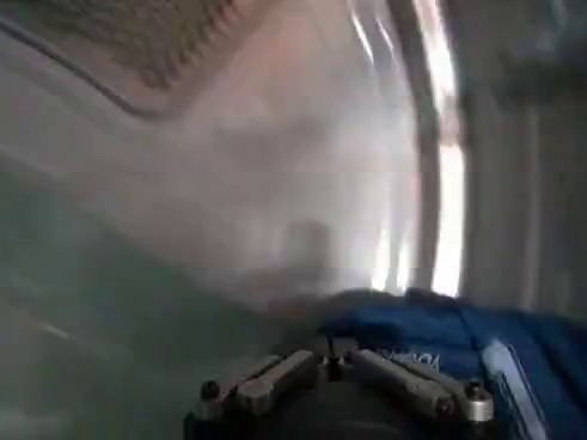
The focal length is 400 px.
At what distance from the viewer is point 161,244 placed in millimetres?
202

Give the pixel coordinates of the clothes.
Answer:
(545, 360)

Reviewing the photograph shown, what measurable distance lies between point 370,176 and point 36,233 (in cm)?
17.2

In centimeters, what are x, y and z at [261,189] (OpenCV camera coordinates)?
(-1.7, -1.7, 21.6)

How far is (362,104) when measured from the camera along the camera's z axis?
223mm

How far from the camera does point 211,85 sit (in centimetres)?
20.7

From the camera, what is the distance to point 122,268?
19.7 centimetres

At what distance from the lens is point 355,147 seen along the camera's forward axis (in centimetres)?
22.6

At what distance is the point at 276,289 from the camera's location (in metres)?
0.216

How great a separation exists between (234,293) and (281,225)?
0.145ft

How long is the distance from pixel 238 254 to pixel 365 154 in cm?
9.1

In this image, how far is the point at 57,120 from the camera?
0.189m

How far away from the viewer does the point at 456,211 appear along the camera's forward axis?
0.230 meters

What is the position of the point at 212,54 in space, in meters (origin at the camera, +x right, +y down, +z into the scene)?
(-0.042, -0.085, 0.204)

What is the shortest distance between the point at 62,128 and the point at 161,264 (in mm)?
80
